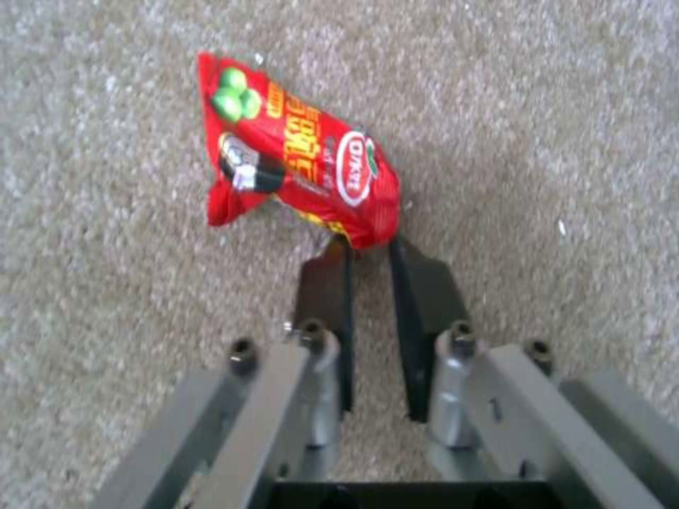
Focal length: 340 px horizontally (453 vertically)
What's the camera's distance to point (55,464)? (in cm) 11.6 centimetres
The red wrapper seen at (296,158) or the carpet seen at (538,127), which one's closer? the red wrapper
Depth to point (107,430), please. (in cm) 11.8 centimetres
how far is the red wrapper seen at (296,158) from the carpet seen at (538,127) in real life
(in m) 0.091 metres
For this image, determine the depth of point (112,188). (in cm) 11.8 centimetres
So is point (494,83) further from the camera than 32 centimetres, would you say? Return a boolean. false
